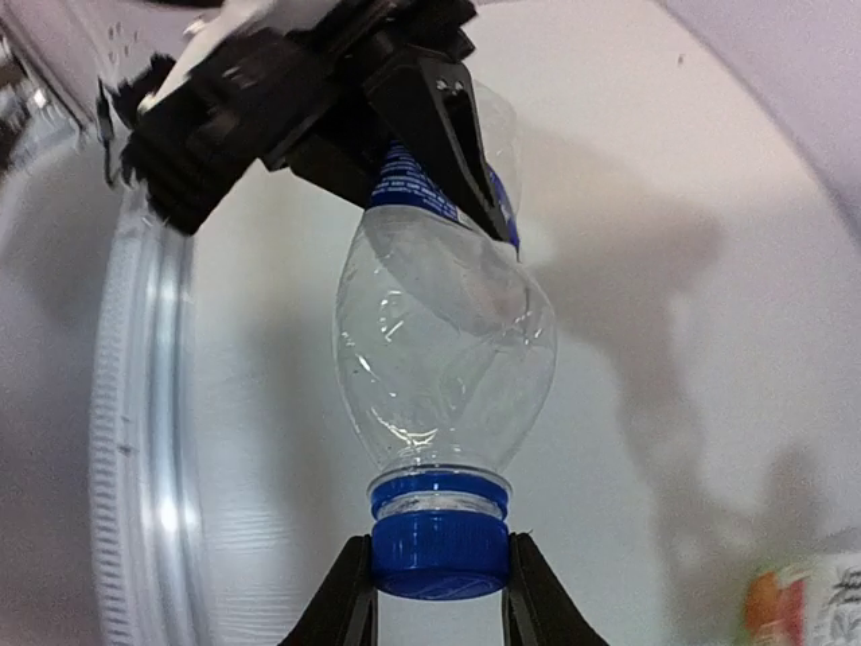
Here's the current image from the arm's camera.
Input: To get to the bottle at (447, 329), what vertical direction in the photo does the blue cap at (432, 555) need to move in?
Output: up
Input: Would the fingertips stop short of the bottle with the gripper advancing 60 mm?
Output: No.
